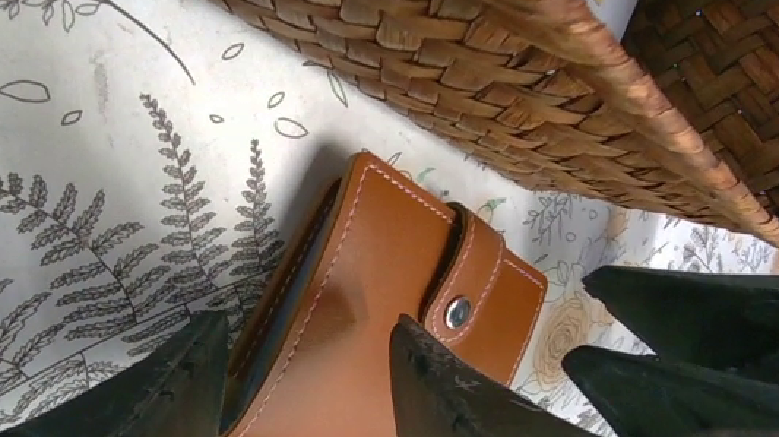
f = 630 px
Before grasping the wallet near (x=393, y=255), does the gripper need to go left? No
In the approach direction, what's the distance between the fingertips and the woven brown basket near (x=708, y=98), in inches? 2.8 inches
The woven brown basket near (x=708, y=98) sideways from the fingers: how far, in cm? Right: 11.9 centimetres
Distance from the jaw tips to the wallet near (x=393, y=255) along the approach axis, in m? 0.019 metres
